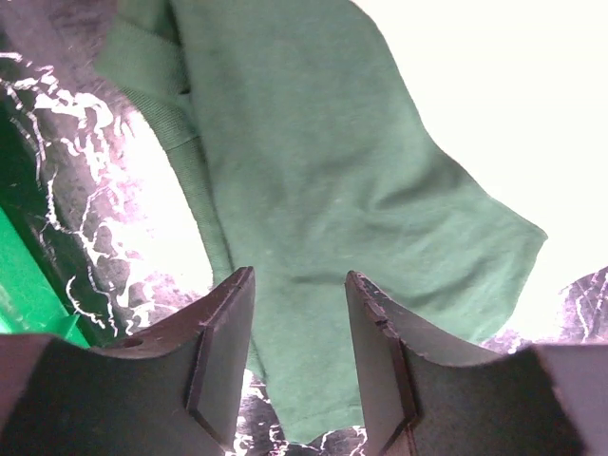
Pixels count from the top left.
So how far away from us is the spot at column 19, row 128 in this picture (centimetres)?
17.0 cm

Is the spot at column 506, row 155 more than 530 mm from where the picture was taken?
no

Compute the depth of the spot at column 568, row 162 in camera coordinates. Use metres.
0.247 m

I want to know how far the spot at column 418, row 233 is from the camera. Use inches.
8.9 in

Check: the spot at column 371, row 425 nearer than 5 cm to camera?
no

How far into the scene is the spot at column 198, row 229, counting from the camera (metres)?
0.214 m

